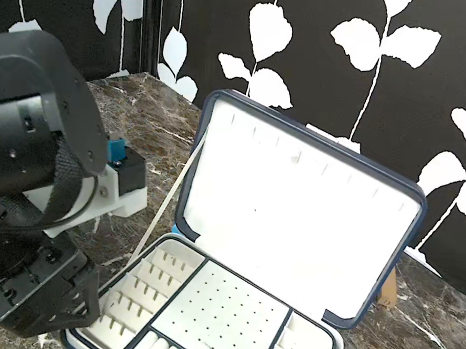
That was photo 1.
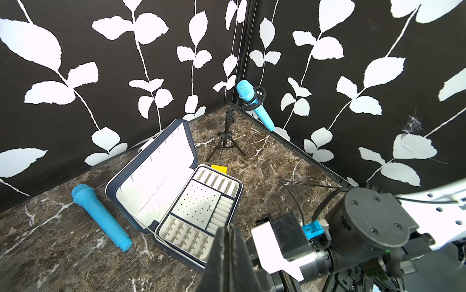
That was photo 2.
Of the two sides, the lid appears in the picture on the left.
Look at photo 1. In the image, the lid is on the right.
